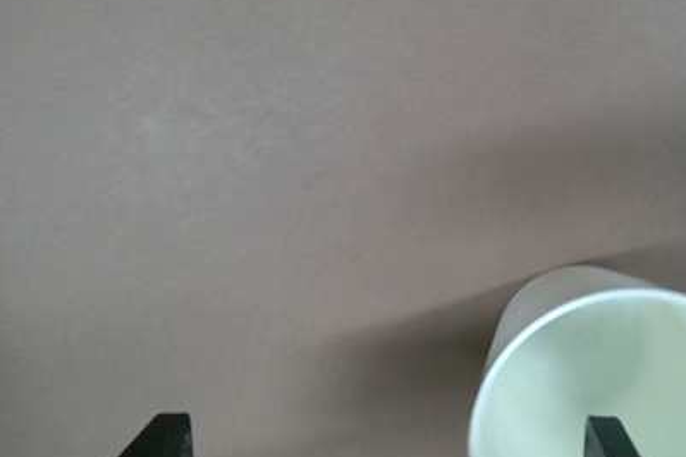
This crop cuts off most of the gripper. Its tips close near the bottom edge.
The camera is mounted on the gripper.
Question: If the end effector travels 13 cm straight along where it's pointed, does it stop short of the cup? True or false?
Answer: false

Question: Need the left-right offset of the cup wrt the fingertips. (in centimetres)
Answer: right 6.7 cm

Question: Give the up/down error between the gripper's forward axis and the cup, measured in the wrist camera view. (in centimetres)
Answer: up 0.7 cm

